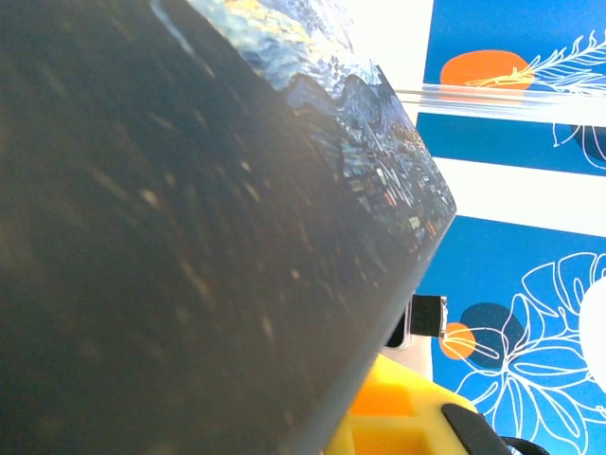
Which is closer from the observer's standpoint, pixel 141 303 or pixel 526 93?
pixel 141 303

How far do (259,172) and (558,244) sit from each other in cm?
76.1

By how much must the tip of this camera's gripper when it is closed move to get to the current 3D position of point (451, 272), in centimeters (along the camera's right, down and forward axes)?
(27.1, 4.9, 59.3)

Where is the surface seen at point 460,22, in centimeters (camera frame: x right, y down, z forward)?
(24.9, -32.4, 58.4)

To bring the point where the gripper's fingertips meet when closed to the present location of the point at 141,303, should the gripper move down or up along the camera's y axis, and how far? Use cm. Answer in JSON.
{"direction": "up", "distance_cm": 2.6}

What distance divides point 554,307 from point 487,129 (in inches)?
14.04

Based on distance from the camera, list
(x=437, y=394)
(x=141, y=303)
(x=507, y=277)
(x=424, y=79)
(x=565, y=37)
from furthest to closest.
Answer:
1. (x=424, y=79)
2. (x=507, y=277)
3. (x=565, y=37)
4. (x=437, y=394)
5. (x=141, y=303)

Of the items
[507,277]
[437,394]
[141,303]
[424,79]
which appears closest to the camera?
[141,303]

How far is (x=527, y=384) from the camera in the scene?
0.613 meters

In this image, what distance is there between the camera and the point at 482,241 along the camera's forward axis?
2.263ft

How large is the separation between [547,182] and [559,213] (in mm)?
63

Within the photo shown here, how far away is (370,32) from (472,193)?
0.352 metres

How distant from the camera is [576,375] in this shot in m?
0.602

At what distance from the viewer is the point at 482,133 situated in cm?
74.2

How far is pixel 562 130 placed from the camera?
709 mm

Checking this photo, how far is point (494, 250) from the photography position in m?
0.681

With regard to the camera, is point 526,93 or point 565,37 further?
point 526,93

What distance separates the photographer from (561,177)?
68.9cm

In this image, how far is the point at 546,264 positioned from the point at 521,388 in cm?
21.7

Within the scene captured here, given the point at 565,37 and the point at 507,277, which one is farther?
the point at 507,277

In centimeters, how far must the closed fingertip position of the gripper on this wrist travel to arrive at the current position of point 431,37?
67.6

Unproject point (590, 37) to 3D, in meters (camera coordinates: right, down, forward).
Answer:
(0.437, -0.288, 0.563)

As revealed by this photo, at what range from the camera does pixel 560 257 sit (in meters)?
0.655

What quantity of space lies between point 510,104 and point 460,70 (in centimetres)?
13.0

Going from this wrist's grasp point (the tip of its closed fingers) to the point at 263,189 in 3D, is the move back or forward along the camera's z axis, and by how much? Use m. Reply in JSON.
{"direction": "back", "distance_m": 0.035}

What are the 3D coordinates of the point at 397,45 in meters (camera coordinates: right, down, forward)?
(0.167, -0.323, 0.660)

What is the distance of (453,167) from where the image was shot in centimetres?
73.7
